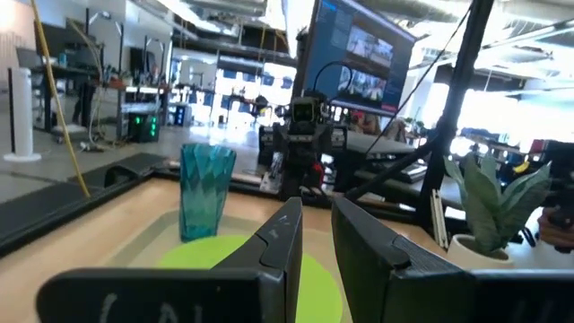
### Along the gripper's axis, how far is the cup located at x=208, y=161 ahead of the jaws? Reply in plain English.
0.338 m in the pointing direction.

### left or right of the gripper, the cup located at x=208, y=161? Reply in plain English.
For the cup located at x=208, y=161, it's left.

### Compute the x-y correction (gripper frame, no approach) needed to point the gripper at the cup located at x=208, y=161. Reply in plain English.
It's 0.140 m to the left and 0.097 m down in the gripper's frame.

